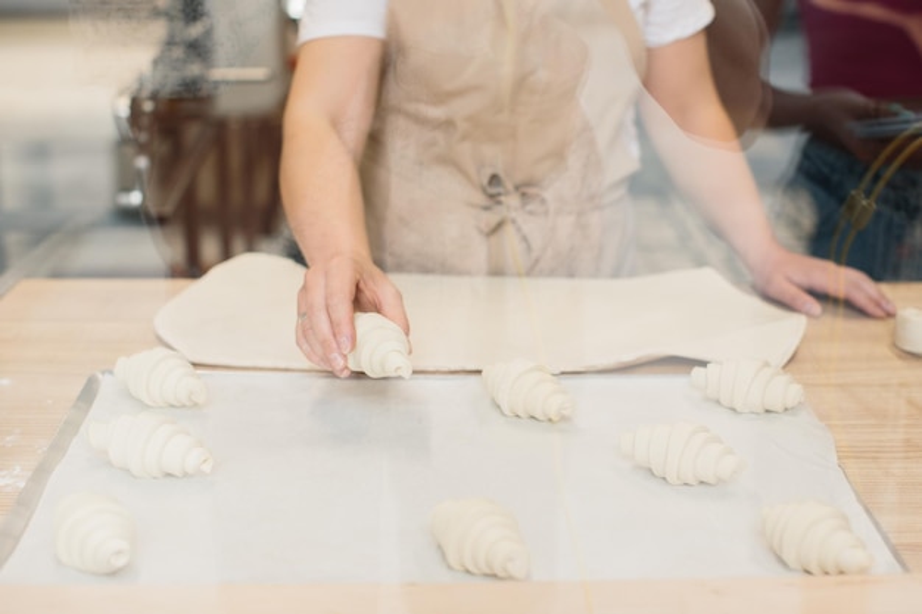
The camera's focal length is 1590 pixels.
- the unbaked croissant at x=149, y=446 observed depth: 1.42m.
- depth reading for the rolled dough sheet at x=489, y=320: 1.68m.
- Euclidean distance the unbaked croissant at x=149, y=446 to the rolled dough sheet at x=489, y=320: 0.42m.
- the spot at x=585, y=392 camera range: 1.58m.
- depth to the spot at x=298, y=236: 1.65m.
- depth at the spot at x=617, y=8: 1.61m.
- the spot at x=679, y=94 distance from viewpoint: 1.68m.
